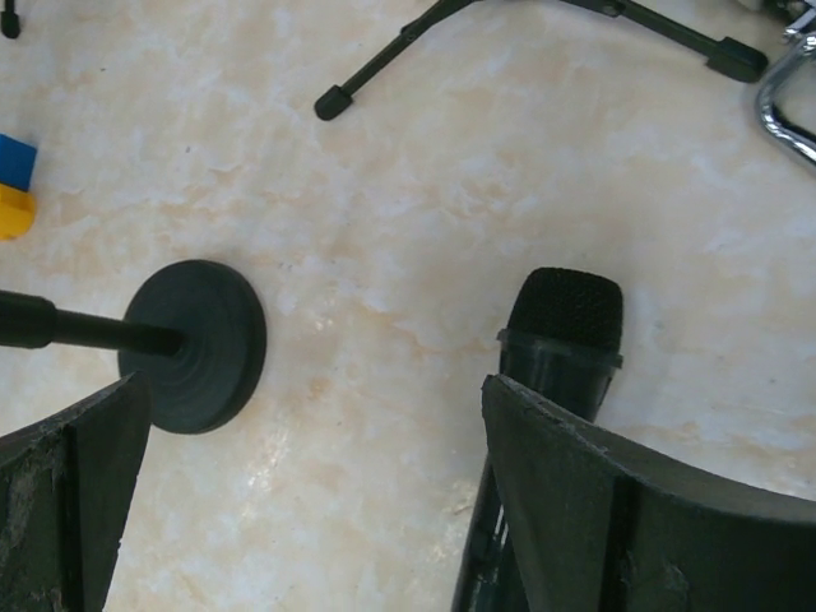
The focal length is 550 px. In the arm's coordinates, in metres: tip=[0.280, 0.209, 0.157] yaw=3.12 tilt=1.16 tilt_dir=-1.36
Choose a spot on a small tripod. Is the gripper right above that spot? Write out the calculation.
Small tripod: pixel (741, 63)
Spot straight below the gripper: (452, 411)
Error right in the image ≈ 0.136 m
Error up in the image ≈ 0.143 m
Image right, in the arm's axes = (cos(yaw), sin(yaw)) = (cos(3.12), sin(3.12)) = (-1.000, 0.022)
Image up, in the arm's axes = (-sin(yaw), cos(yaw)) = (-0.022, -1.000)
Move = error right · image right + error up · image up = 0.136 · (-1.000, 0.022) + 0.143 · (-0.022, -1.000) = (-0.139, -0.140) m
New position = tip + move = (0.280, 0.209) + (-0.139, -0.140) = (0.141, 0.069) m
Length of the move = √((-0.139)² + (-0.140)²) = 0.197 m
Lined up (within 0.02 m)? 0.197 ≥ 0.02, so no
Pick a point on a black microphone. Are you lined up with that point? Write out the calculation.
Black microphone: pixel (561, 337)
Spot straight below the gripper: (452, 411)
Error right in the image ≈ 0.056 m
Error up in the image ≈ 0.026 m
Image right, in the arm's axes = (cos(yaw), sin(yaw)) = (cos(3.12), sin(3.12)) = (-1.000, 0.022)
Image up, in the arm's axes = (-sin(yaw), cos(yaw)) = (-0.022, -1.000)
Move = error right · image right + error up · image up = 0.056 · (-1.000, 0.022) + 0.026 · (-0.022, -1.000) = (-0.057, -0.025) m
New position = tip + move = (0.280, 0.209) + (-0.057, -0.025) = (0.223, 0.184) m
Length of the move = √((-0.057)² + (-0.025)²) = 0.062 m
Lined up (within 0.02 m)? 0.062 ≥ 0.02, so no
